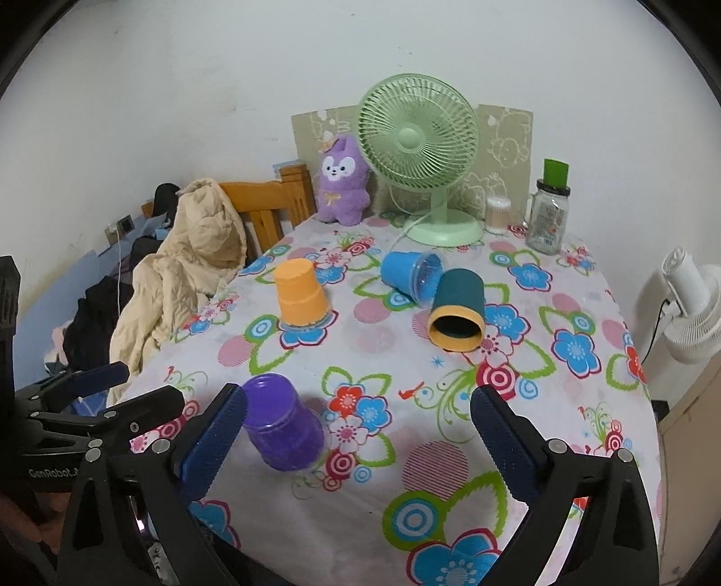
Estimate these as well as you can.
**Question:** What would you say the width of the orange cup seen at <304, 304> is in mm? Reply in plain English.
**Answer:** The breadth of the orange cup seen at <304, 304> is about 58 mm.

**Question:** Length of the orange cup seen at <304, 304> in mm? Reply in plain English.
**Answer:** Lengthwise, the orange cup seen at <304, 304> comes in at around 89 mm.

